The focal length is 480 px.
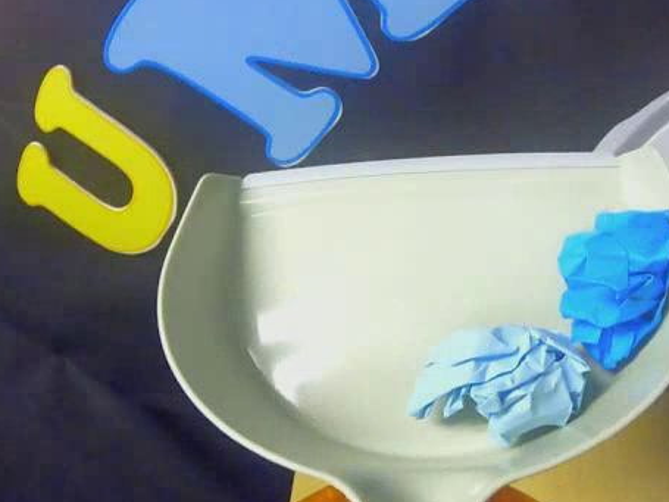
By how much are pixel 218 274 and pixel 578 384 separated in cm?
15.1

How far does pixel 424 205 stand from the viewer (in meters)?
0.20

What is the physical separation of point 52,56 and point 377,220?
0.58m

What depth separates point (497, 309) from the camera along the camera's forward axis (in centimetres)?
17.0

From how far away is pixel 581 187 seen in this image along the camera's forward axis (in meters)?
0.18

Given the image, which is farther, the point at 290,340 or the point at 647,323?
the point at 290,340

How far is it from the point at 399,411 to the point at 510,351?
48mm

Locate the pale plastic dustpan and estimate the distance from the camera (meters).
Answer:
(356, 278), 0.191 meters

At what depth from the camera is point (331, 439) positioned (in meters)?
0.16

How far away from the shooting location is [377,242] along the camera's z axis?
0.638ft

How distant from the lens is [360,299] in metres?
0.19

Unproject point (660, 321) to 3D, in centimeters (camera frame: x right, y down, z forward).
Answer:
(11.2, 2.7, 13.3)

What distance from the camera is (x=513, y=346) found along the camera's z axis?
15.5 centimetres

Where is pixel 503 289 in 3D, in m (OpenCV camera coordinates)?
(0.065, 0.017, 0.173)

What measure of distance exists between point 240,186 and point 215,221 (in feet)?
0.08

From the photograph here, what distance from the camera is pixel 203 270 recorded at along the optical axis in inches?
7.56
